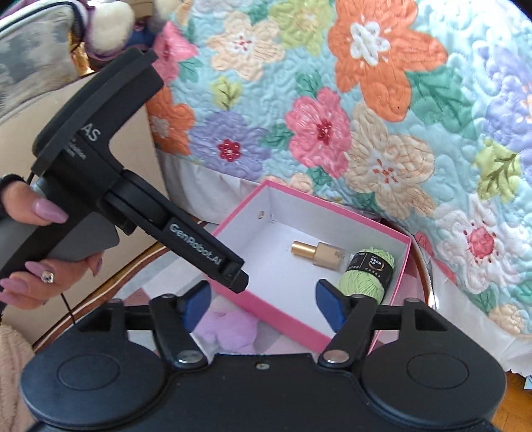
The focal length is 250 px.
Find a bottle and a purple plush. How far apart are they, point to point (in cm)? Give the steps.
Bottle: at (326, 255), depth ≈ 43.7 cm
Purple plush: at (233, 329), depth ≈ 35.4 cm
Difference in the image plane ≈ 18.9 cm
Depth difference = 43.7 - 35.4 = 8.3 cm
Distance = sqrt(difference in the image plane^2 + depth difference^2) = sqrt(18.9^2 + 8.3^2) = 20.6 cm
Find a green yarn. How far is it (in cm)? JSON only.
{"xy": [355, 281], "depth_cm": 35.4}
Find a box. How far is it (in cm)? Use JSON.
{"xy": [278, 215], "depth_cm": 52.1}
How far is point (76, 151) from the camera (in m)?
0.087
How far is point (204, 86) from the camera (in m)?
0.383
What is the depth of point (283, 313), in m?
0.298
